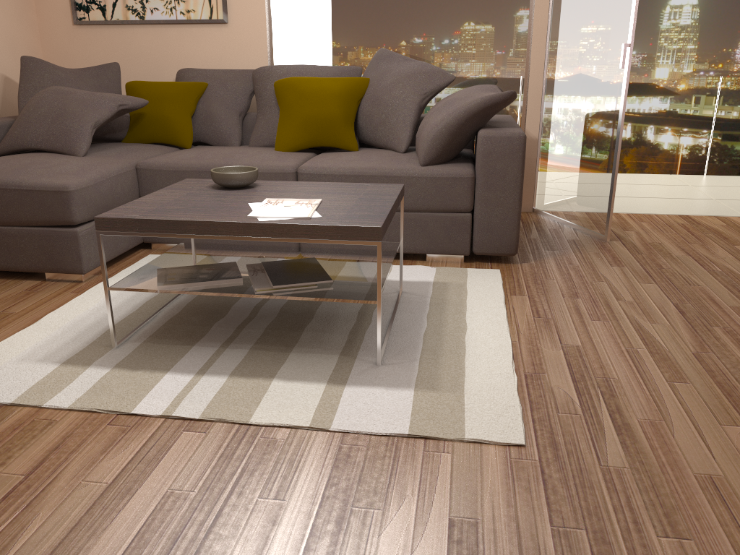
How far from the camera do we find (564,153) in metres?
4.56

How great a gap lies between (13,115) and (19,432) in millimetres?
3332

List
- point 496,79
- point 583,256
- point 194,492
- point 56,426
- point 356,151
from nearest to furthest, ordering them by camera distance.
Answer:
point 194,492 → point 56,426 → point 583,256 → point 356,151 → point 496,79

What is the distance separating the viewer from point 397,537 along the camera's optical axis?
1.59 metres

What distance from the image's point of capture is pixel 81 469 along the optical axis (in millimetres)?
1862

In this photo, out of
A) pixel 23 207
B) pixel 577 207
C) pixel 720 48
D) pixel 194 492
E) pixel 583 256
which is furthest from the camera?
pixel 720 48

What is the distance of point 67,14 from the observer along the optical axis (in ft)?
16.6

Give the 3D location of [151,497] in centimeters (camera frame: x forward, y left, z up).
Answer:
(174, 59, -60)

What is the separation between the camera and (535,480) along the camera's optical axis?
181cm

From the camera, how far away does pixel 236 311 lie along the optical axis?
3.02m

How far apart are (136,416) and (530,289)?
80.3 inches

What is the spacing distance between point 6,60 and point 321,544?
473 centimetres

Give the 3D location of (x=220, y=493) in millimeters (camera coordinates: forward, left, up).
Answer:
(1755, 411, -593)

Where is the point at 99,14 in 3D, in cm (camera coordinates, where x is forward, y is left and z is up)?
(502, 212, 207)

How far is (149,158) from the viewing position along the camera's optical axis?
3.98m

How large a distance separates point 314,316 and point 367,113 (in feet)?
5.84

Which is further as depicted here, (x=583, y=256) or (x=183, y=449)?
(x=583, y=256)

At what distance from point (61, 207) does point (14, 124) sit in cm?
114

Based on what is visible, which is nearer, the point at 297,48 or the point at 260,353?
the point at 260,353

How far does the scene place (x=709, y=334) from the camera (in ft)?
9.08

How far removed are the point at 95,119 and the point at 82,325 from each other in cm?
164

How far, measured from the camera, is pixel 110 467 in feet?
6.14
